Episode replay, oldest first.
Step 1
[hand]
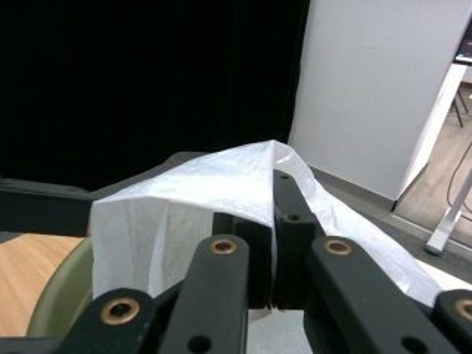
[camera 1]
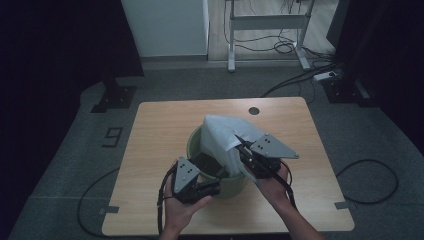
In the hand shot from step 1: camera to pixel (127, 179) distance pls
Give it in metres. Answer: 1.57 m
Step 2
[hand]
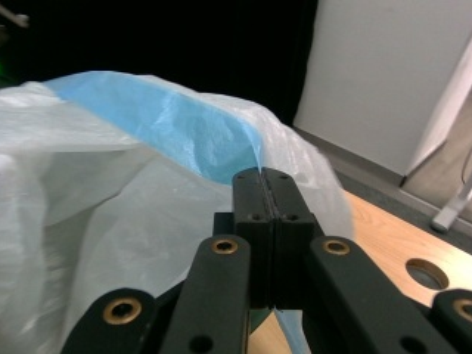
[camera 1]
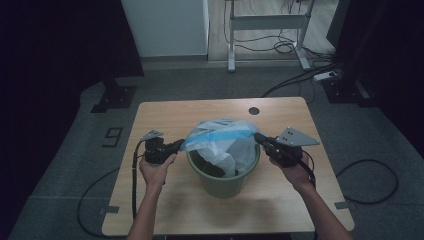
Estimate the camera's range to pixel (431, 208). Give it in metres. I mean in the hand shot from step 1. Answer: 1.88 m
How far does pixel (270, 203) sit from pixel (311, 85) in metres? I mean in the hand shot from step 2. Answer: 1.93 m
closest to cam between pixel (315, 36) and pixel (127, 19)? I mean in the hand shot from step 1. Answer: pixel (127, 19)
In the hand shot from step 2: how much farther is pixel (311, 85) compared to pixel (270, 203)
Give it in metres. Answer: 1.80 m
